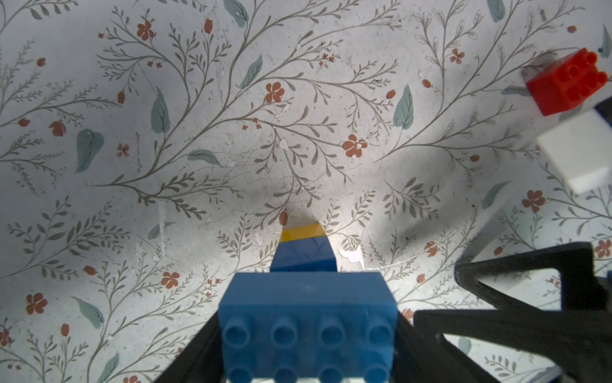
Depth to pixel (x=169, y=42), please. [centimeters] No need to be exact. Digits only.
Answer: 17
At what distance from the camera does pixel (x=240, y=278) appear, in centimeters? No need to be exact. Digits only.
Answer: 8
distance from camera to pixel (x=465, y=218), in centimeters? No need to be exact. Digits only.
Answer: 18
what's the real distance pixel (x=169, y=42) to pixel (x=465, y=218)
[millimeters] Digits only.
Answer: 275
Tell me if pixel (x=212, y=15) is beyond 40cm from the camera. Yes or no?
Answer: No
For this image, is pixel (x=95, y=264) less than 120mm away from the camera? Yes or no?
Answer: No
